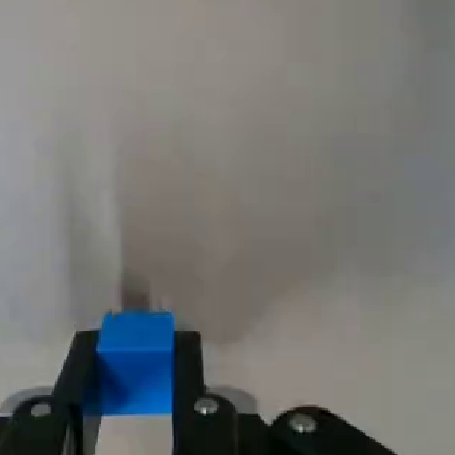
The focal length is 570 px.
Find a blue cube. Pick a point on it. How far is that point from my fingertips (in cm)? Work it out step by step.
Where the fingertips would meet: at (141, 356), depth: about 15.6 cm
Blue cube: at (136, 356), depth: about 13.5 cm
Forward = object depth - fingertip depth = 13.5 - 15.6 = -2.1 cm
Right of the fingertips: about 0.0 cm
Down from the fingertips: about -0.7 cm
Total distance = sqrt(forward^2 + right^2 + down^2) = sqrt((-2.1)^2 + 0.0^2 + (-0.7)^2) = 2.2 cm
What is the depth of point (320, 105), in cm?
16.3
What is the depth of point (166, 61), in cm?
16.1
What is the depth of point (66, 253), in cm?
17.1
